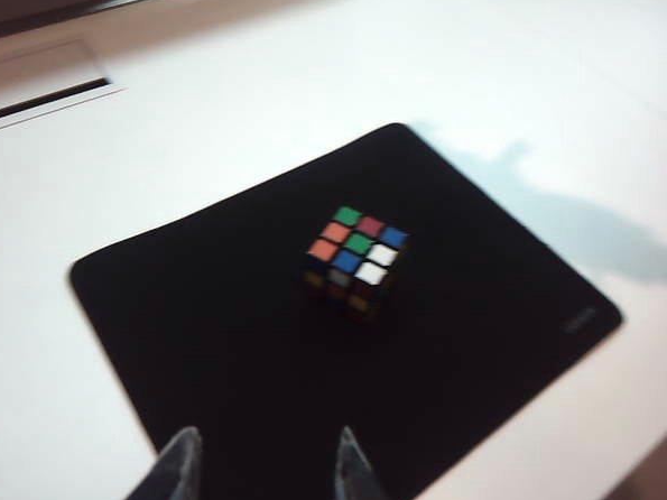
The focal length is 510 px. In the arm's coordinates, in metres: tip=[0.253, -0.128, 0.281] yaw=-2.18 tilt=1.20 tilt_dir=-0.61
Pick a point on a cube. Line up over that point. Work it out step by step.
Cube: at (355, 258)
Going straight down, the gripper lands: below the picture
Gap right in the picture ≈ 0.038 m
Gap up in the picture ≈ 0.196 m
Picture right, in the arm's axes = (cos(yaw), sin(yaw)) = (cos(-2.18), sin(-2.18)) = (-0.572, -0.820)
Picture up, in the arm's axes = (-sin(yaw), cos(yaw)) = (0.820, -0.572)
Move = gap right * picture right + gap up * picture up = 0.038 * (-0.572, -0.820) + 0.196 * (0.820, -0.572) = (0.139, -0.143) m
Target = tip + move = (0.253, -0.128) + (0.139, -0.143) = (0.392, -0.271) m
Length of the move = sqrt(0.139^2 + (-0.143)^2) = 0.199 m
Lined up to begin with (within 0.02 m)? 0.199 >= 0.02, so no
